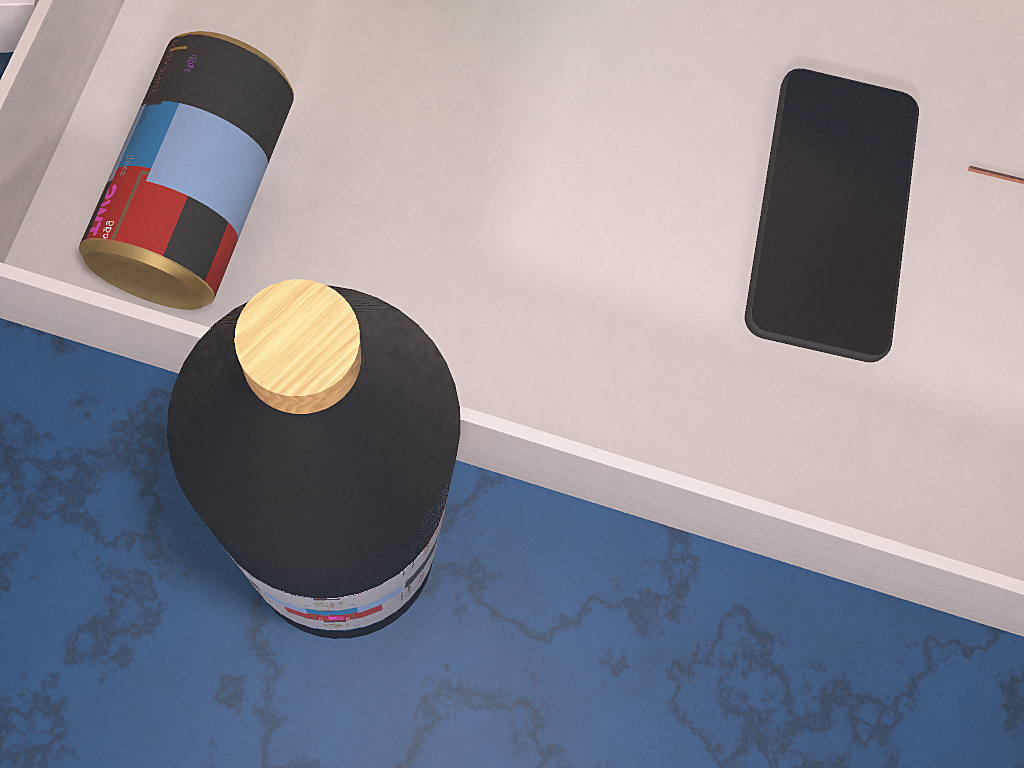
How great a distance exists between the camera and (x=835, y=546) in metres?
0.560

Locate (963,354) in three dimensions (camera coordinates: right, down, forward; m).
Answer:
(0.238, -0.016, 0.654)

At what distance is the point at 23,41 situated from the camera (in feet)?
1.887

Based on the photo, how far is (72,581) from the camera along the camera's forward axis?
58.0cm

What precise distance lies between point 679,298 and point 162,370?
26.5 centimetres

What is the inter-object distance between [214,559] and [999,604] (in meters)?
0.367

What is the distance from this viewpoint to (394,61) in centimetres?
67.2

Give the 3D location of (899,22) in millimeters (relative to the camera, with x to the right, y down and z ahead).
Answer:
(222, -207, 710)

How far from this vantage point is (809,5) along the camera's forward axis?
2.321ft

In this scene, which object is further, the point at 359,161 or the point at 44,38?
the point at 359,161

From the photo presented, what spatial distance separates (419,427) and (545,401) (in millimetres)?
274

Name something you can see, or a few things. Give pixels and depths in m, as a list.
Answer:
- phone [833,216]: 0.661 m

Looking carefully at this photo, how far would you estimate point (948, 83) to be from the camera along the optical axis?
0.701 metres

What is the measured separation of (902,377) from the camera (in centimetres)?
64.7

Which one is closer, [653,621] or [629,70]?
[653,621]

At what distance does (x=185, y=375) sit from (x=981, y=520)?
430 millimetres

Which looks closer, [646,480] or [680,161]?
[646,480]

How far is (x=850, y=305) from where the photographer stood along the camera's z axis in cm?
64.7
